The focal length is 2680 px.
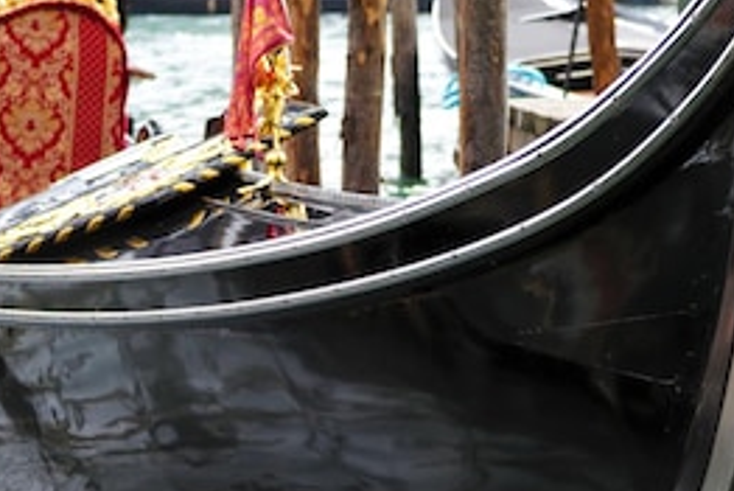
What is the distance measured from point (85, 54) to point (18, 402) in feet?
4.68

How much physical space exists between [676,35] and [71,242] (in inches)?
47.0

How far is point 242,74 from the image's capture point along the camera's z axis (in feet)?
10.3

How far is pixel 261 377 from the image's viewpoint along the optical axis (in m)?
2.65

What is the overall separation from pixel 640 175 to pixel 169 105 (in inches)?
356

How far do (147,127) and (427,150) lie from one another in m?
4.87

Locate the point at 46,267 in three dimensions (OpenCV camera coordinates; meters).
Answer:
(-0.35, 0.02, 2.93)

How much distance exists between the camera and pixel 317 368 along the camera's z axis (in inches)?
101

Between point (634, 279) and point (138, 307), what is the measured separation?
726mm

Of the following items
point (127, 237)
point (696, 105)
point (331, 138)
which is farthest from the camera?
point (331, 138)

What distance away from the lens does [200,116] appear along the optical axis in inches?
416

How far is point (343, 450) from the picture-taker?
2.61 meters

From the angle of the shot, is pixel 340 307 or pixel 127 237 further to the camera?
pixel 127 237

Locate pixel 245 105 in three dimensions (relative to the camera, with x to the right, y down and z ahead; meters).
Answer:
(-0.14, -0.16, 3.13)

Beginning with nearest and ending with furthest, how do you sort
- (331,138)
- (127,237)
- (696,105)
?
(696,105)
(127,237)
(331,138)

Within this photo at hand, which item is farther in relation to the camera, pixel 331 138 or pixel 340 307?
pixel 331 138

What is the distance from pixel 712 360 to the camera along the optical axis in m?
2.17

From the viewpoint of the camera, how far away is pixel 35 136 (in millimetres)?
4438

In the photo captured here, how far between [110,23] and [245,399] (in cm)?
187

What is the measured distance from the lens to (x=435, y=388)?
2447mm

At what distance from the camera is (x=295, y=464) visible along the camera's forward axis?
267 centimetres

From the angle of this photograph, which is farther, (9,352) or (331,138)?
(331,138)

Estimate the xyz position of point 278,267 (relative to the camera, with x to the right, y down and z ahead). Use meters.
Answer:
(-0.08, 0.02, 2.54)
